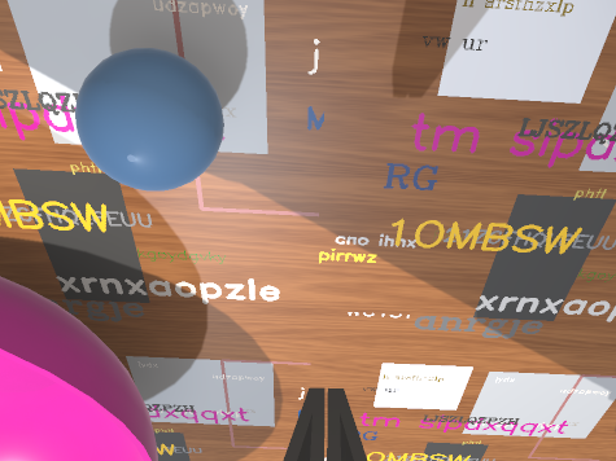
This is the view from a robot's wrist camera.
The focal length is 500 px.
The depth of the bowl at 16,421 is 27.7 cm.
Taking depth into account, the ball at 149,119 and the bowl at 16,421 are 23.1 cm apart.
From the viewpoint of this photo, the ball at 149,119 is 12.7 cm away.
Along the camera's viewing axis, point 438,88 is 15.6 cm out.
The distance between the lens and point 615,13 is 14.0 cm.
